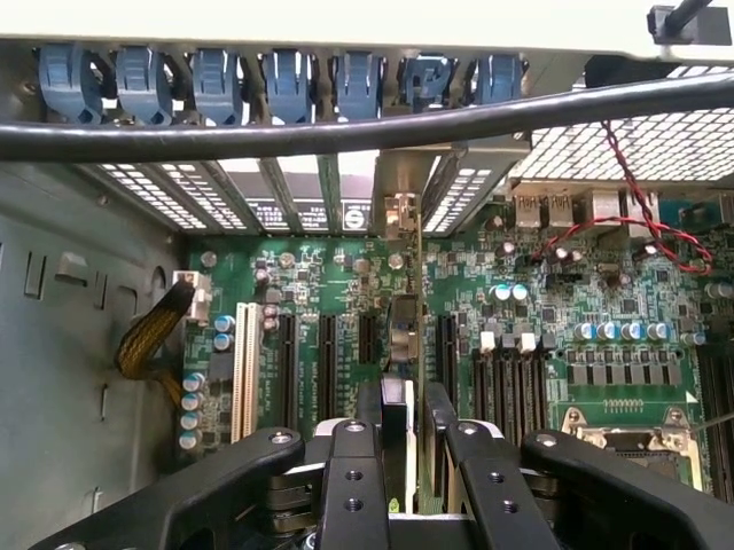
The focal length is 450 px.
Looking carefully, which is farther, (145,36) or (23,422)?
(23,422)

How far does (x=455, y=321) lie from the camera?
24.0 cm

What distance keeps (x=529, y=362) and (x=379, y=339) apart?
0.08 m

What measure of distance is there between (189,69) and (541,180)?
0.536 ft

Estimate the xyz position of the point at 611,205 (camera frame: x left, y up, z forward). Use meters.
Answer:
(-0.123, 0.037, 0.225)

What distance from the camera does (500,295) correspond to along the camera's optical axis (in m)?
0.24

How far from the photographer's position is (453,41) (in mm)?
98

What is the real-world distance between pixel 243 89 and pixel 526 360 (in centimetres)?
18.4

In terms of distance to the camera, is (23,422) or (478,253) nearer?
(23,422)

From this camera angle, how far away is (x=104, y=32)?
0.10m

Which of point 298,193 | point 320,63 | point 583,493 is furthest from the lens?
point 298,193

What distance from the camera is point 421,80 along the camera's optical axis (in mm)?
133

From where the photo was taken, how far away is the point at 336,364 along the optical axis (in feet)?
0.77

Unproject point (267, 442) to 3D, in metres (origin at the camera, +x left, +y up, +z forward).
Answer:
(0.022, -0.037, 0.103)

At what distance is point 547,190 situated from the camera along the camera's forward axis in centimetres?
22.9

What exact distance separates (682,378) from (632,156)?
131mm

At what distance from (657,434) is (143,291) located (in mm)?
267

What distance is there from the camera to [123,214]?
0.608ft

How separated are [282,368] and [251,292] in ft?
0.14

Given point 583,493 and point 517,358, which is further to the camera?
point 517,358

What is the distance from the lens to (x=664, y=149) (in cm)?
18.3

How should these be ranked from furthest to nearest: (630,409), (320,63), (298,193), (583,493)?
(630,409), (298,193), (320,63), (583,493)

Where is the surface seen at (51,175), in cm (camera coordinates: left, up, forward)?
(9.9, 3.3, 14.0)
